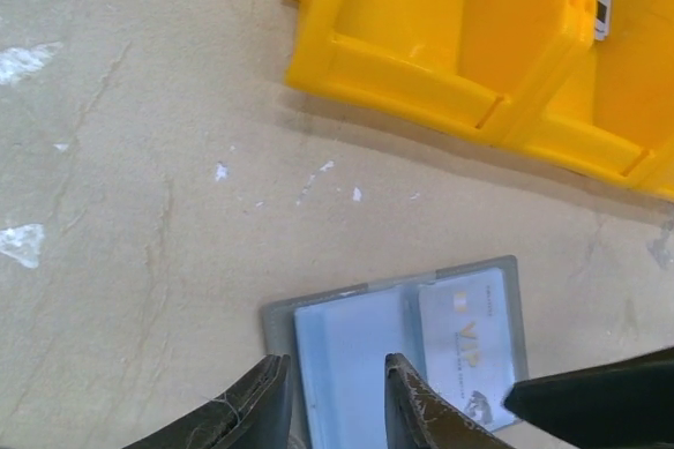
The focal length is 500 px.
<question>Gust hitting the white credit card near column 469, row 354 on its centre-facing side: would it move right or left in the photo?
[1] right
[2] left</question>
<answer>1</answer>
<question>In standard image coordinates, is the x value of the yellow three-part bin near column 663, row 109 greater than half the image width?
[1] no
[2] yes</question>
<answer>2</answer>
